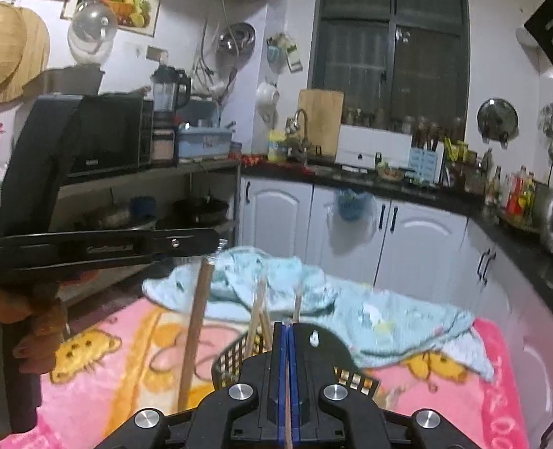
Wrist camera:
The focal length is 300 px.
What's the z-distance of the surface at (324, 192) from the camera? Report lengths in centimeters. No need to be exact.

153 centimeters

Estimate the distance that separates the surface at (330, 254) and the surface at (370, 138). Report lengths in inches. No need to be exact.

35 inches

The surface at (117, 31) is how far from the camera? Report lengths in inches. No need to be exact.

42 inches

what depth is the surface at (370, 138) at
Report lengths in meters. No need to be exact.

1.89 meters

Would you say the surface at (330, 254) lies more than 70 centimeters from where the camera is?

yes

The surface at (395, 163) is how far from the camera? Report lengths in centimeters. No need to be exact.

184 centimeters

